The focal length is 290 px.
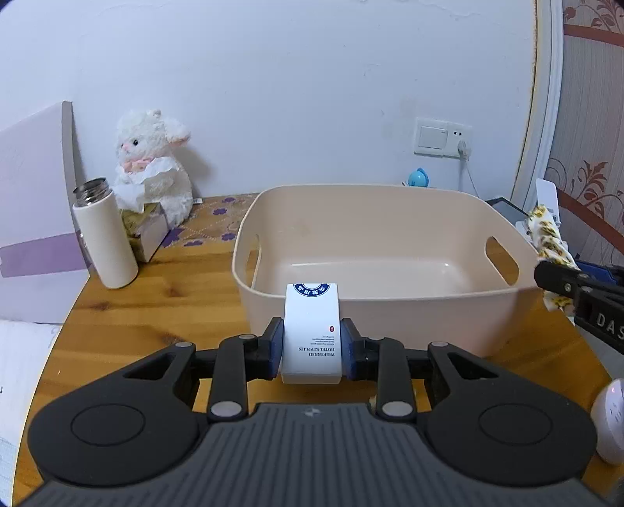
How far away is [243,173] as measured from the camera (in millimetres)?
609

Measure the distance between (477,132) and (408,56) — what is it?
0.938 feet

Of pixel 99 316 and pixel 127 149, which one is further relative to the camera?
pixel 127 149

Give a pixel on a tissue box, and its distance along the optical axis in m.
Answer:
(145,234), 0.408 m

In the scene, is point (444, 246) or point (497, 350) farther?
point (444, 246)

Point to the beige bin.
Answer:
[390, 300]

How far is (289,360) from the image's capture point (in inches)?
5.34

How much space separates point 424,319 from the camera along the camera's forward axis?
211 mm

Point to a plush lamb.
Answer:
[152, 168]

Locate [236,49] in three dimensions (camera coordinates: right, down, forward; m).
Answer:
(-0.151, -0.401, 0.450)

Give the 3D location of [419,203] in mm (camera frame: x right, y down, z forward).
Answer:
(144, -69, 373)

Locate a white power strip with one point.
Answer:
[610, 421]

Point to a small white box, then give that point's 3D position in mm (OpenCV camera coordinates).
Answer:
(312, 331), at (-1, 39, 143)

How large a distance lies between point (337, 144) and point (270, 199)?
330 millimetres

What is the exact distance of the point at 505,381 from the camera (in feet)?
0.203

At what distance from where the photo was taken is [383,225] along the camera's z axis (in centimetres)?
39.1

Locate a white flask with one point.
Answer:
[105, 237]

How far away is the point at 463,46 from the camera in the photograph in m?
0.495

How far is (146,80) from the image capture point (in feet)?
1.444

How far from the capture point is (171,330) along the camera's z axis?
1.016 ft

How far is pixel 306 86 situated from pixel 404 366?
582 mm

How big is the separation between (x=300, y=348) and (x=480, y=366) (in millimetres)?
86
